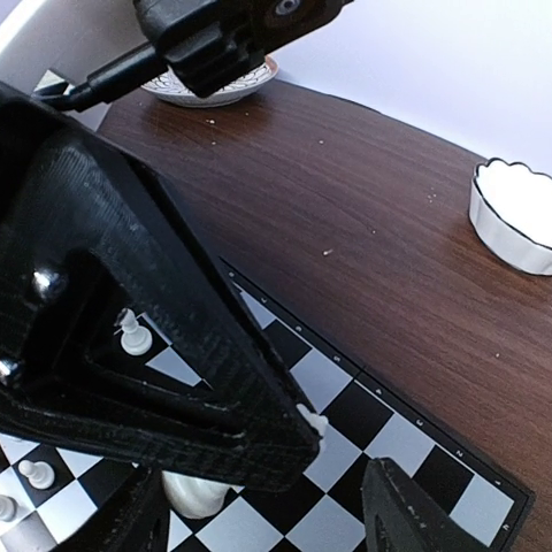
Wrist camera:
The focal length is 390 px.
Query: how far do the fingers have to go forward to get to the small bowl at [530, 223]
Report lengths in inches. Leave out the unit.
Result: 11
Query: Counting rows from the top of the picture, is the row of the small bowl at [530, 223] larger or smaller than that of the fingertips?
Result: smaller
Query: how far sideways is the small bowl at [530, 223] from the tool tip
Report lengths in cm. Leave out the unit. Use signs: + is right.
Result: +28
